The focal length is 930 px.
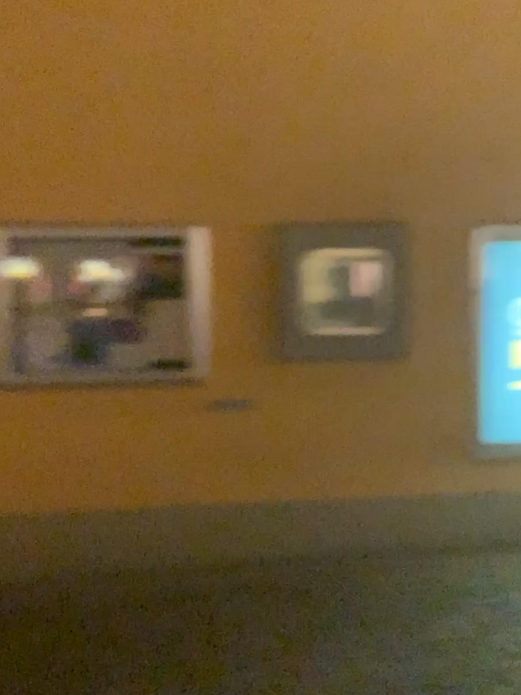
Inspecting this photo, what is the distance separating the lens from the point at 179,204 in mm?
4766

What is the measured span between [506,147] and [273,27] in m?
1.36

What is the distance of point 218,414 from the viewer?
4.87 metres

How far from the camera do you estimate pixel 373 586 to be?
445 centimetres

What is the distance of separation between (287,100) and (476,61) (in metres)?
1.03

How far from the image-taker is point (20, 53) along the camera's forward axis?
4.63 m

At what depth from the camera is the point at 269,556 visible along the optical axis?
4870mm

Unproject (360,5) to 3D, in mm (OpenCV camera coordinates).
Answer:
(512, -1748, 4764)

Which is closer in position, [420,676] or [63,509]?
[420,676]

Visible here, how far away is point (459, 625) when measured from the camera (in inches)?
155

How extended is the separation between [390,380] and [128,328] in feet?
4.60

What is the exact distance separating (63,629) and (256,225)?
7.10ft

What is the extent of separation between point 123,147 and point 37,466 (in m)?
1.67

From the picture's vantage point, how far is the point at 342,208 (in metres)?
4.84

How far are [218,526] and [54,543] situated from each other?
842 millimetres

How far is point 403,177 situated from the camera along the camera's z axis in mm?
4865

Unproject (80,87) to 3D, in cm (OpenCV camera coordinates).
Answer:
(-89, -128, 467)

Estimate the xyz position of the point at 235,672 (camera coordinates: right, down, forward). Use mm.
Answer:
(-97, 1271, 3630)

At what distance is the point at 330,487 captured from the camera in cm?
497
